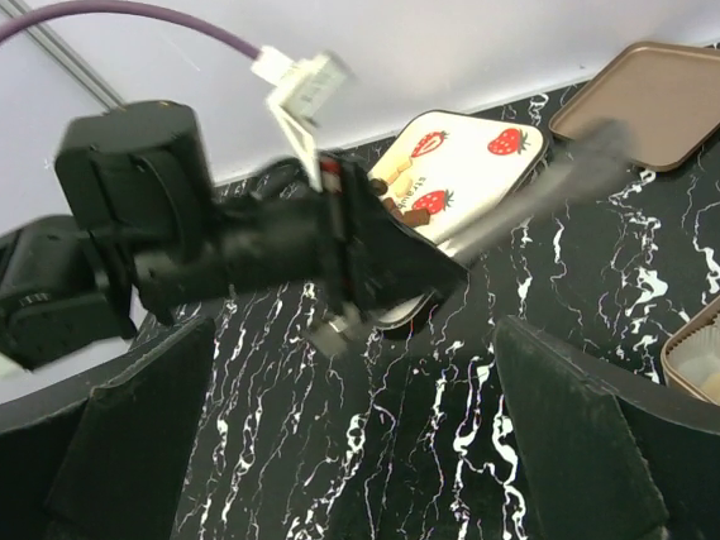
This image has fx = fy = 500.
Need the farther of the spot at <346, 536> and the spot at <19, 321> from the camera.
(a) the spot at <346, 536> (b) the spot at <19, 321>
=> a
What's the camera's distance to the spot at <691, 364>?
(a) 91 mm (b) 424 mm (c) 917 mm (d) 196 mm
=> b
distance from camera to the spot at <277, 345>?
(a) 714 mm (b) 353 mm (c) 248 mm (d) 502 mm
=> a
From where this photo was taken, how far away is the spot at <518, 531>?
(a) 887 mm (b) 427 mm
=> b
